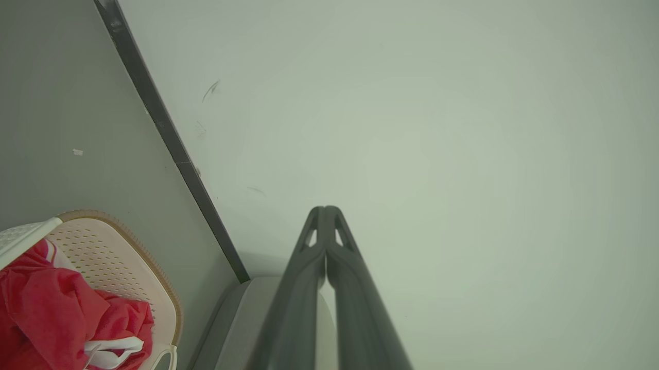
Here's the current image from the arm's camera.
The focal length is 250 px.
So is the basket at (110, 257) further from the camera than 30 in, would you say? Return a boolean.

False

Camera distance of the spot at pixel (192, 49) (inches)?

19.1 in.

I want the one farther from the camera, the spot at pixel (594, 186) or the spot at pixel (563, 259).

The spot at pixel (563, 259).

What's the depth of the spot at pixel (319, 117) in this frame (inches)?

21.0 in.

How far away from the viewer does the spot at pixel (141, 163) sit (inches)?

21.1 in.

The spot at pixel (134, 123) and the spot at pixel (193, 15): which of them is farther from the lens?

The spot at pixel (134, 123).

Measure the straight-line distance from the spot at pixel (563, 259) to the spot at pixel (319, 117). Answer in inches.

28.5 in.

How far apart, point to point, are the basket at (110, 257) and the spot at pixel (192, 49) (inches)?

15.6 in.

